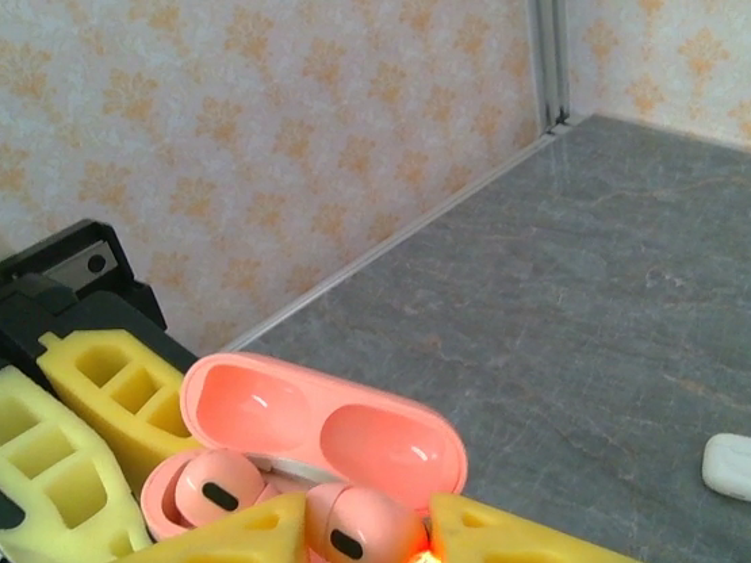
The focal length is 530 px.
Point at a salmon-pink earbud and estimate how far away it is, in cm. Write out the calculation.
Pixel: (219, 483)
Opposite edges: (174, 500), (255, 467)
Size in the image = √((255 − 174)² + (500 − 467)²) = 87 px
Actual size ≈ 1.6 cm
Depth = focal length × actual size / size in the image = 530 × 1.6 / 87 = 9.7 cm
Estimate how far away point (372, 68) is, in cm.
65.7
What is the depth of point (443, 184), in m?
0.81
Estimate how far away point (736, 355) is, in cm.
44.3
